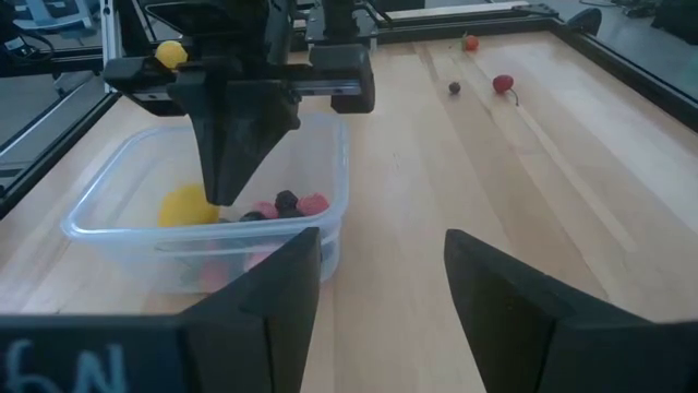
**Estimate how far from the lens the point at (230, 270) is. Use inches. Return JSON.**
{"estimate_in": 8.8}

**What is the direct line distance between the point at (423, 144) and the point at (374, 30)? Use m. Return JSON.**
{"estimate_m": 0.315}

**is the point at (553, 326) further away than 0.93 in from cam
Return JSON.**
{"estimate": true}

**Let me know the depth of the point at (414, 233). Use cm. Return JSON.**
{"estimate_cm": 28.6}

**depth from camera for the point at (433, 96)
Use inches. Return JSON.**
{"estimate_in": 17.9}

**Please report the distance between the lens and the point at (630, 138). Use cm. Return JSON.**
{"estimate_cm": 35.8}

